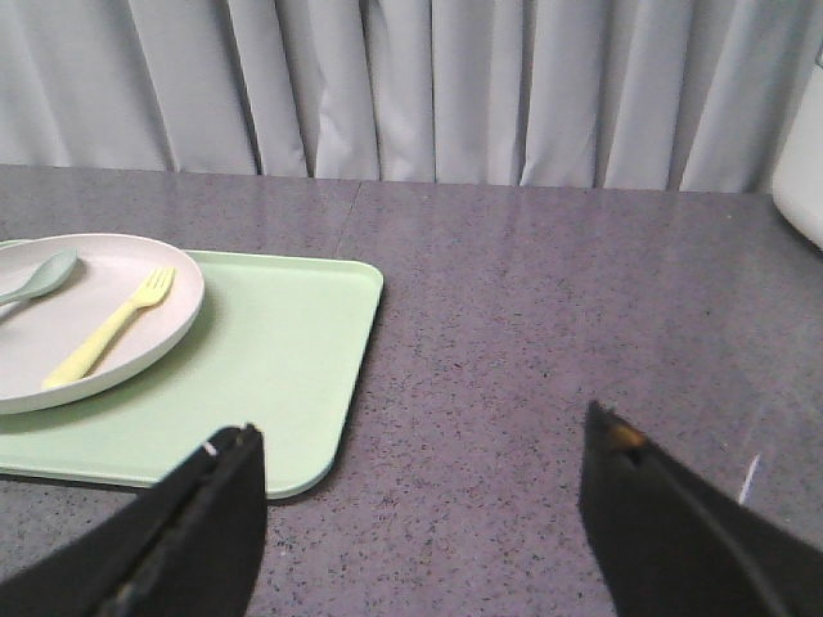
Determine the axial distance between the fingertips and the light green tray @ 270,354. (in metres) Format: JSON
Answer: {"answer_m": 0.332}
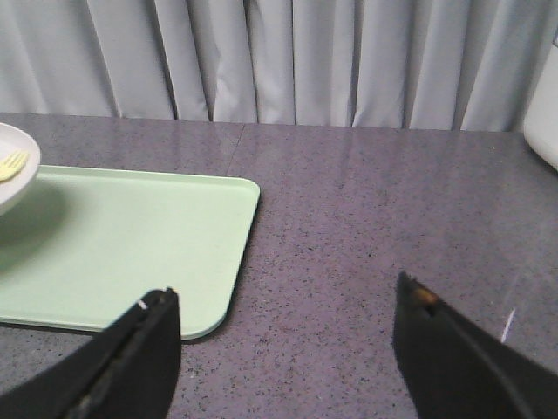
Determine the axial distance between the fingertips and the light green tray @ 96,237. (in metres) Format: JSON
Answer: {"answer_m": 0.335}
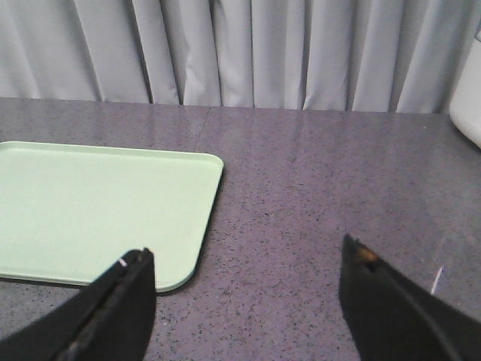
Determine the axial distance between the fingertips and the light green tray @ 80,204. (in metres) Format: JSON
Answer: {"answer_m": 0.336}
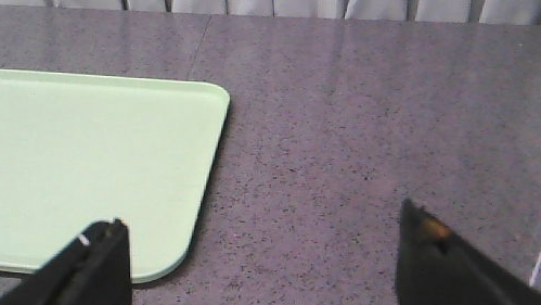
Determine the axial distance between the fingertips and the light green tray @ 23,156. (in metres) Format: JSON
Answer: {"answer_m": 0.335}
